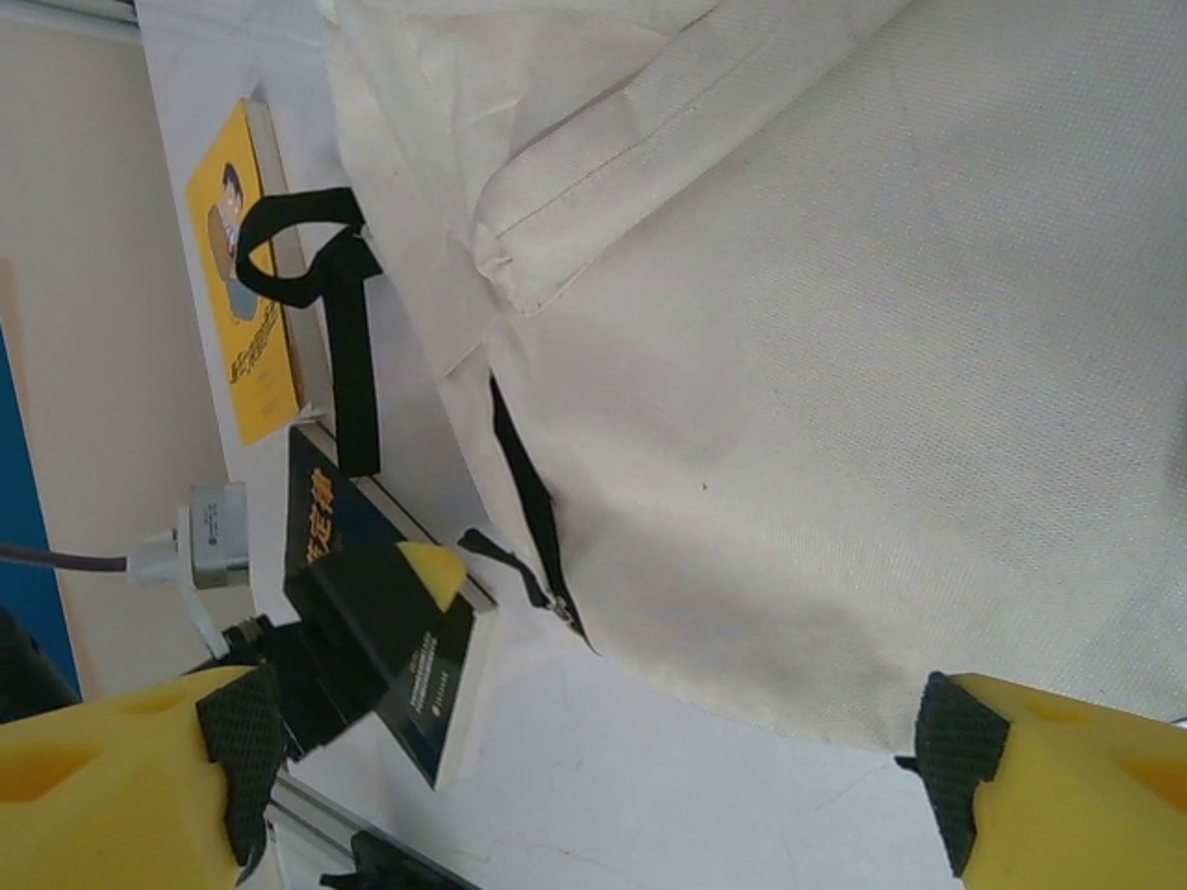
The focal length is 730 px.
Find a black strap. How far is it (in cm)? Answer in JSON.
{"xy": [344, 264], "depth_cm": 39.8}
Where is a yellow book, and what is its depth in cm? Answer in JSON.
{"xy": [225, 186], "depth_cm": 50.9}
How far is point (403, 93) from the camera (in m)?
0.315
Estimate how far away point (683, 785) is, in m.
0.309
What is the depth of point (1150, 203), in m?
0.132
